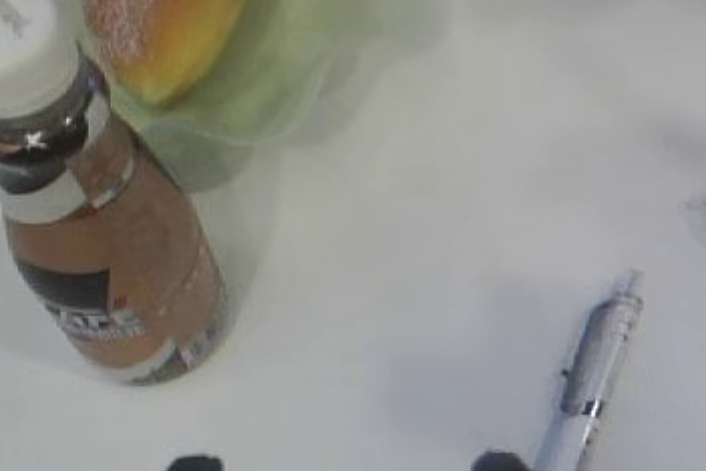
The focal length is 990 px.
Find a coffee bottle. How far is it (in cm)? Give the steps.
Location: (111, 252)
Opposite edges: (5, 227), (137, 135)
Apparent size = √((137 - 5)² + (227 - 135)²) = 161 px
Actual size ≈ 4.6 cm
Depth = focal length · actual size / apparent size = 990 · 4.6 / 161 = 28.3 cm
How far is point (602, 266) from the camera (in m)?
0.369
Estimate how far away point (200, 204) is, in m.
0.398
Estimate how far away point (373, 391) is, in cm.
35.3
